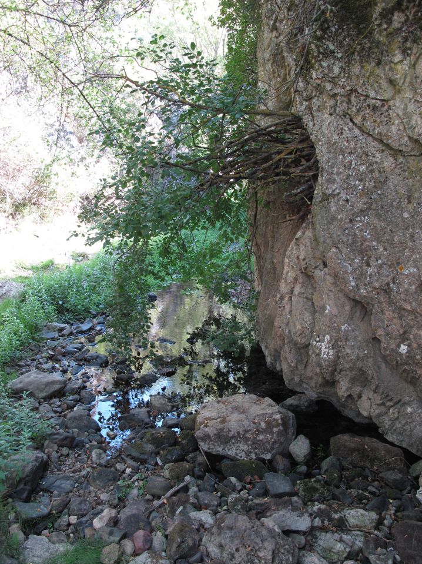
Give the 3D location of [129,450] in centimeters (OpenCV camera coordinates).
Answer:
(-79, 163, 446)

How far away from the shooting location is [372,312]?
4002 mm

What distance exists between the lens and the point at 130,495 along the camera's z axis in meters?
3.82

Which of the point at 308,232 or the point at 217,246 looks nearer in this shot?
the point at 308,232

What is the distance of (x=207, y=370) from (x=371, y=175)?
12.1 feet

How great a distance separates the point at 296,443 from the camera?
439 centimetres

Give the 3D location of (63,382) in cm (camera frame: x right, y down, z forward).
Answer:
(-183, 124, 568)

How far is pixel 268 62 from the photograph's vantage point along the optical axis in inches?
218

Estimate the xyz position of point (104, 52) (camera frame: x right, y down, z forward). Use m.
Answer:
(-1.91, -4.10, 8.32)

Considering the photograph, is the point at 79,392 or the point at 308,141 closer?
the point at 308,141

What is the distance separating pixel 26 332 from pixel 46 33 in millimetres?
4707

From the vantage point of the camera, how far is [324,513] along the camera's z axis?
3474 millimetres

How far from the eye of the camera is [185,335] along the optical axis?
25.6ft

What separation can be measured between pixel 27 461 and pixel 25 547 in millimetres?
719

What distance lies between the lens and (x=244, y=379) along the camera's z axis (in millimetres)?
6236

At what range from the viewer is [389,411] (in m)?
4.06

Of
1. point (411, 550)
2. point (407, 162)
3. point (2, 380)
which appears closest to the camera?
point (411, 550)

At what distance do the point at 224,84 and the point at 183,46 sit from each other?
73 centimetres

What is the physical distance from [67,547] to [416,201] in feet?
11.7

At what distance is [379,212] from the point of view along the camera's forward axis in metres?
3.77

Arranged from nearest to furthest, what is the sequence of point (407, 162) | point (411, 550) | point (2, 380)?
point (411, 550), point (407, 162), point (2, 380)

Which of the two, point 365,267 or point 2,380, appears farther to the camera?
point 2,380

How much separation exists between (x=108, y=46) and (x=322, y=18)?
644cm
